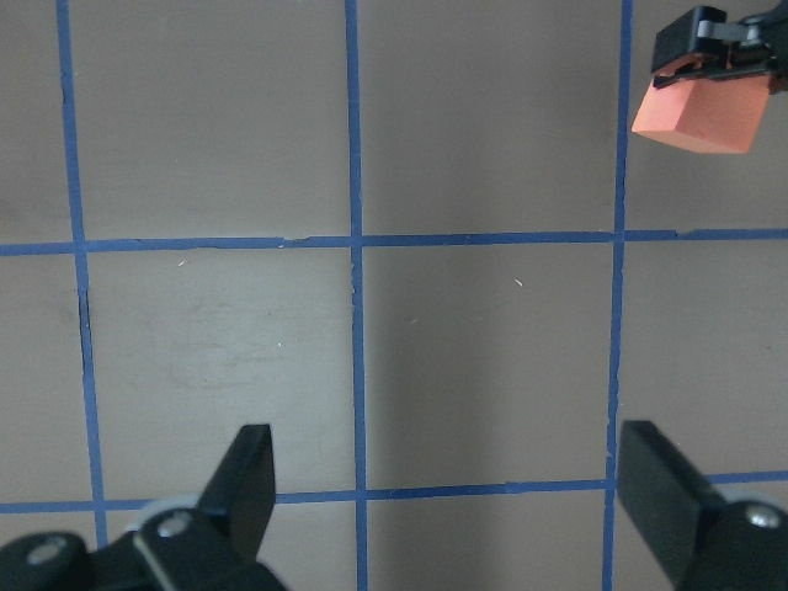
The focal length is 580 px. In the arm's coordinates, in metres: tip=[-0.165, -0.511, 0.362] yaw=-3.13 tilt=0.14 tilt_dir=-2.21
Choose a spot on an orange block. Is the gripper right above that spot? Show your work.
Orange block: pixel (696, 116)
Spot straight below the gripper: (393, 297)
Offset right in the picture ≈ 0.196 m
Offset up in the picture ≈ 0.130 m
Picture right, in the arm's axes = (cos(yaw), sin(yaw)) = (cos(-3.13), sin(-3.13)) = (-1.000, -0.012)
Picture up, in the arm's axes = (-sin(yaw), cos(yaw)) = (0.012, -1.000)
Move = offset right × picture right + offset up × picture up = 0.196 × (-1.000, -0.012) + 0.130 × (0.012, -1.000) = (-0.194, -0.132) m
Target = tip + move = (-0.165, -0.511) + (-0.194, -0.132) = (-0.359, -0.643) m
Distance to move = √((-0.194)² + (-0.132)²) = 0.235 m
Lined up (within 0.02 m)? 0.235 ≥ 0.02, so no
